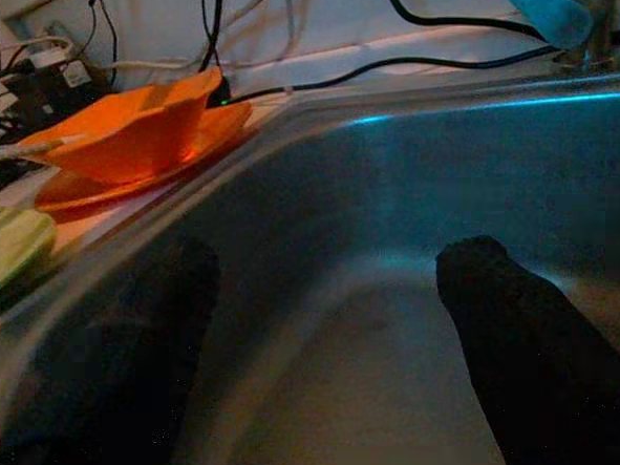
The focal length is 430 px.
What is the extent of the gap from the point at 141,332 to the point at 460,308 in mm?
63

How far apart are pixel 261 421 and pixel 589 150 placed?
12.42 inches

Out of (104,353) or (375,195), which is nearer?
(104,353)

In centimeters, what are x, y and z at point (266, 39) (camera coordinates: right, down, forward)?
(-5.1, -22.7, 48.9)

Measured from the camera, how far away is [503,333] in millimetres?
74

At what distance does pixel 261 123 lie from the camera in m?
0.42

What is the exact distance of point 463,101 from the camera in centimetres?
33.0

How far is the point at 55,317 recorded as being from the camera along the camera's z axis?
23.1cm

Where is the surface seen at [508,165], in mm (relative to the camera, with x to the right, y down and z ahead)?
(152, -52, 325)

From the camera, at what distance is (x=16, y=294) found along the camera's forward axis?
0.815 feet

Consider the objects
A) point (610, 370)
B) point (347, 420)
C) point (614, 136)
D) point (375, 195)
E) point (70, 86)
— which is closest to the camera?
point (610, 370)

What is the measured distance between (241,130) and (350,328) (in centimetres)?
21.6

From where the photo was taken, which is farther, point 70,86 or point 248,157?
point 70,86

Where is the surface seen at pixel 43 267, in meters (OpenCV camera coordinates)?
(-0.175, 0.023, 0.273)

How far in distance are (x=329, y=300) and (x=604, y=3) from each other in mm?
308

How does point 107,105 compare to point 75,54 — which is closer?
point 107,105

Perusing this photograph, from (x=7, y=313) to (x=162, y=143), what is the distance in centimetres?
16.6

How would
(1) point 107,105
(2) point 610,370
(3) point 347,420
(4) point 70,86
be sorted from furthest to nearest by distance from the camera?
1. (4) point 70,86
2. (1) point 107,105
3. (3) point 347,420
4. (2) point 610,370

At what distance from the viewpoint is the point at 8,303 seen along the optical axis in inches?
9.52

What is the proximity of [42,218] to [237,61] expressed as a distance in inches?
12.37

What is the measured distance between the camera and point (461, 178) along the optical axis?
1.148 feet

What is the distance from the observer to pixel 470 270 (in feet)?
0.29

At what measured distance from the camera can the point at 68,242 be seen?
0.995ft
